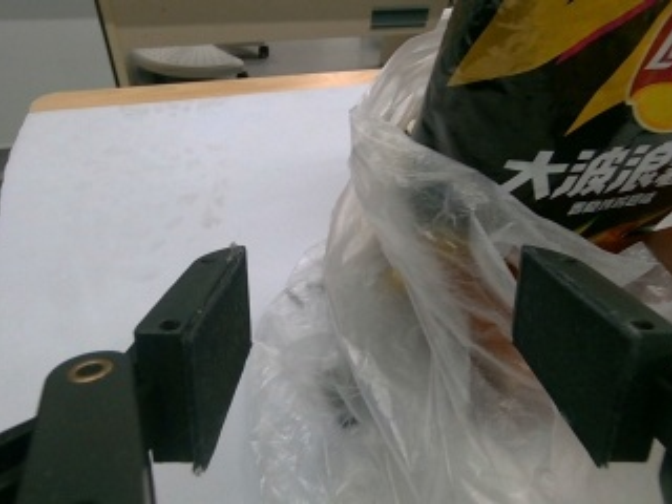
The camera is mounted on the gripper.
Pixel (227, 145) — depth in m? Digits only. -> 0.356
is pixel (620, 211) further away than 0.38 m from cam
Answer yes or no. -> No.
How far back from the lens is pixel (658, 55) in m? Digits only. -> 0.128
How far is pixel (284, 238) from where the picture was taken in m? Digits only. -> 0.279
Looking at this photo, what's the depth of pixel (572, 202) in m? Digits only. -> 0.170
